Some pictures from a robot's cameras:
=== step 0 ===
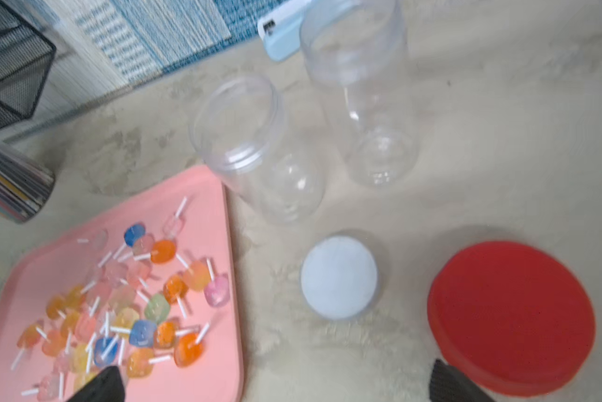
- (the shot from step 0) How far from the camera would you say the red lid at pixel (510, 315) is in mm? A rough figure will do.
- Depth: 154 millimetres.
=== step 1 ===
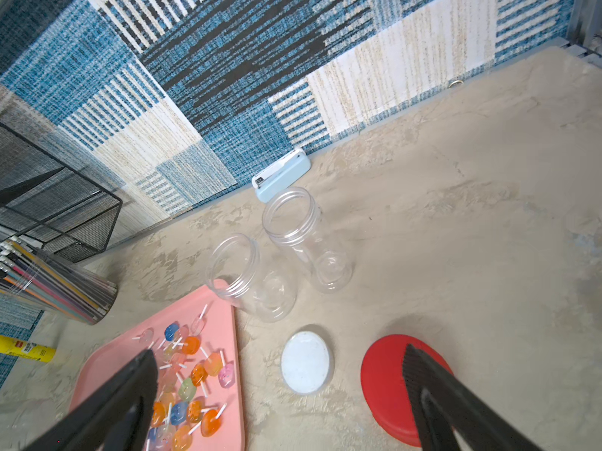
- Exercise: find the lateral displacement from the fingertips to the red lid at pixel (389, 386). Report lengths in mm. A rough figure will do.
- Close to 83 millimetres to the right.
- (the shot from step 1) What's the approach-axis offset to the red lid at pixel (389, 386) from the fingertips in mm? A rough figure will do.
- 62 millimetres or so.
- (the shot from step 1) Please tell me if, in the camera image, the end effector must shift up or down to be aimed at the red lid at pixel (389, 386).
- Down, in its own frame.
